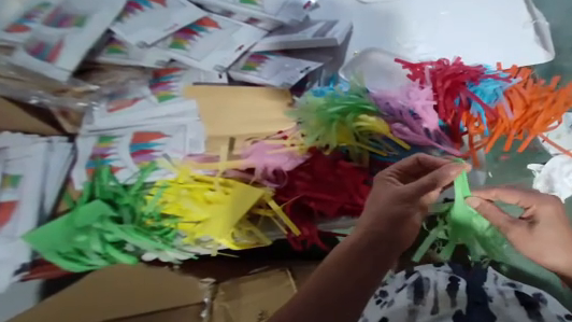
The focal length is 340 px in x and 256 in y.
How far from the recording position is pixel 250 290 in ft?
2.694

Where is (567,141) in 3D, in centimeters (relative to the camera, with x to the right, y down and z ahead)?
(111.5, -11.6, 109.5)

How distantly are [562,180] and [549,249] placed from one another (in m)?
0.320

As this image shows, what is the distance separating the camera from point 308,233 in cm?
64.6

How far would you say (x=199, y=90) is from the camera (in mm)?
736

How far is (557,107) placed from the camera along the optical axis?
1.666 ft

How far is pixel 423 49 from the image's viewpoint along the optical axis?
0.697 m

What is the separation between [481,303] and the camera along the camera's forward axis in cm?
36.4

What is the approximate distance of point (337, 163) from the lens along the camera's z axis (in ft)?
2.080

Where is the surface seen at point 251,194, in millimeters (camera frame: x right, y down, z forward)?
(-54, 78, 679)

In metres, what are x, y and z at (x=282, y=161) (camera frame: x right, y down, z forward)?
(-0.003, 0.000, 0.672)

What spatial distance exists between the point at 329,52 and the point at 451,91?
304 mm

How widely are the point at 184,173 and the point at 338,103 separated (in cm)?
34.1

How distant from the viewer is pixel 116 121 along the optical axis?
2.823 ft

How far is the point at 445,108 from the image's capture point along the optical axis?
57.5 centimetres

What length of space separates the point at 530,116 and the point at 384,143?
29.3cm

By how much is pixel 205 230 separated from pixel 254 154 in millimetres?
202
